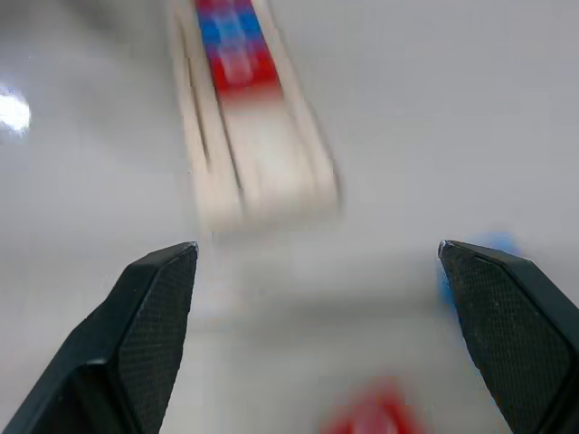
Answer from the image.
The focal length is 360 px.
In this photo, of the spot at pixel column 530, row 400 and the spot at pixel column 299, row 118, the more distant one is the spot at pixel column 299, row 118.
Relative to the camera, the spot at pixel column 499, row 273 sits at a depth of 0.074 m.
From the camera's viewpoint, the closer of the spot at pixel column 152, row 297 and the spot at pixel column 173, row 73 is the spot at pixel column 152, row 297.
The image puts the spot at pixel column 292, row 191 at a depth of 0.160 m.
